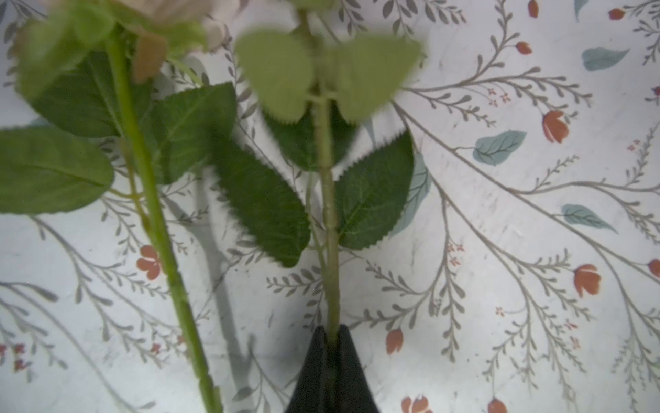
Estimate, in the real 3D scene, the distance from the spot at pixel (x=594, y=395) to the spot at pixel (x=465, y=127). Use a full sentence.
distance from the spot at pixel (x=594, y=395) to the spot at pixel (x=465, y=127) is roughly 13.4 cm
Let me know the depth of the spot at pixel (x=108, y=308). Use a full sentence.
The distance between the camera and the spot at pixel (x=108, y=308) comes out to 9.3 cm.
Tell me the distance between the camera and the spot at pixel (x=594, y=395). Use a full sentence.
The camera sees the spot at pixel (x=594, y=395) at a depth of 10.9 cm.
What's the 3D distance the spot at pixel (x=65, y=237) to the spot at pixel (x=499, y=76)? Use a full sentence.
Measured point to point, the spot at pixel (x=65, y=237) and the spot at pixel (x=499, y=76) are 21.1 cm apart.
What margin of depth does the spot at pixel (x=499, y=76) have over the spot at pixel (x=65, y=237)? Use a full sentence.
Depth-wise, the spot at pixel (x=499, y=76) exceeds the spot at pixel (x=65, y=237) by 2.6 cm.
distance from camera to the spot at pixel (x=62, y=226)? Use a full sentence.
The spot at pixel (x=62, y=226) lies at roughly 9.4 cm from the camera.
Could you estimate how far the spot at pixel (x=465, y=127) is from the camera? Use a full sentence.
The estimated depth of the spot at pixel (x=465, y=127) from the camera is 11.6 cm.
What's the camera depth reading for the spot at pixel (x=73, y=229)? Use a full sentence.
The distance from the camera to the spot at pixel (x=73, y=229) is 9.5 cm.
